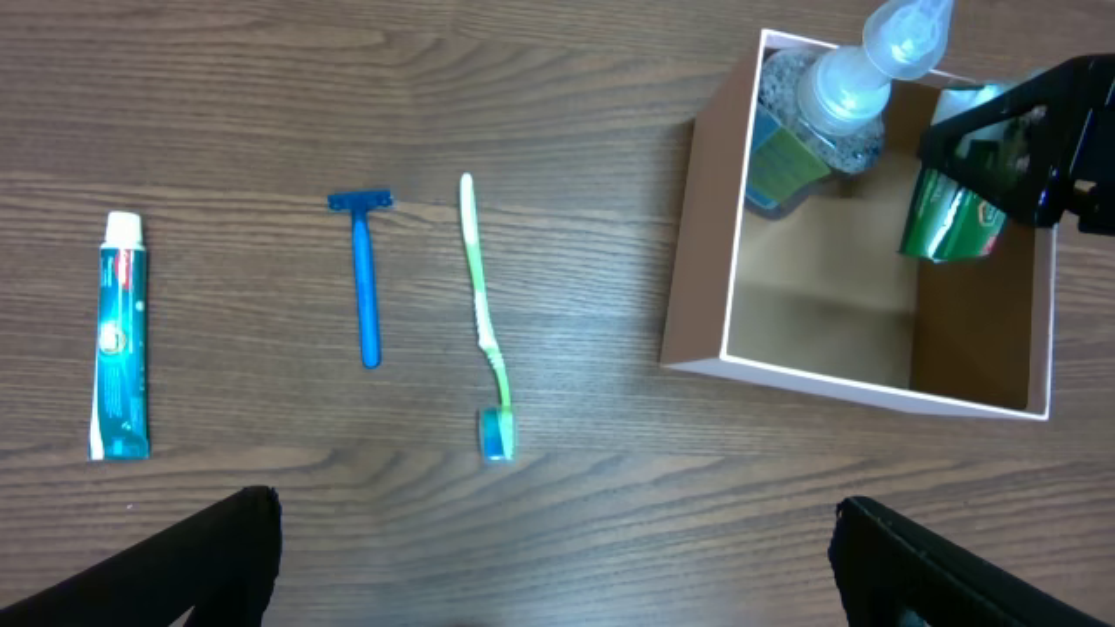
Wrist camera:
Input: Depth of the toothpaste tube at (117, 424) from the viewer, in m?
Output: approximately 0.328 meters
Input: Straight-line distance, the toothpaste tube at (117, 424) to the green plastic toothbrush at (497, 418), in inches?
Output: approximately 8.7 inches
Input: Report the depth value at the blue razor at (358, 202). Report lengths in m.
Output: approximately 0.366 meters
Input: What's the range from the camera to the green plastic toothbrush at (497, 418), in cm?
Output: approximately 35.4 centimeters
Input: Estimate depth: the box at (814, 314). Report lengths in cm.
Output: approximately 40.2 centimeters
